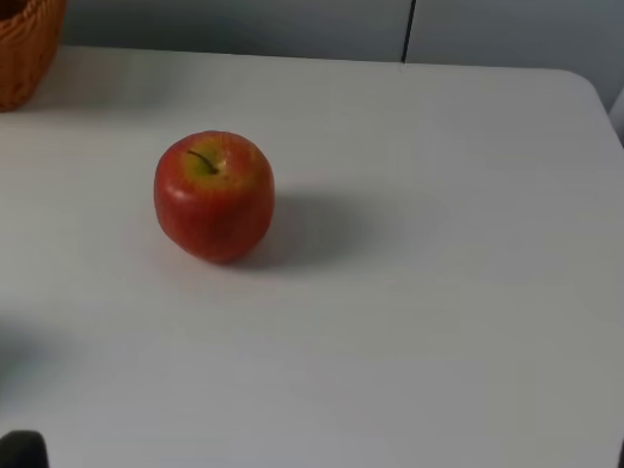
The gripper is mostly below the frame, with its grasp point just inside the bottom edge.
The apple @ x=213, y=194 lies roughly 33.8 centimetres from the fingertips.
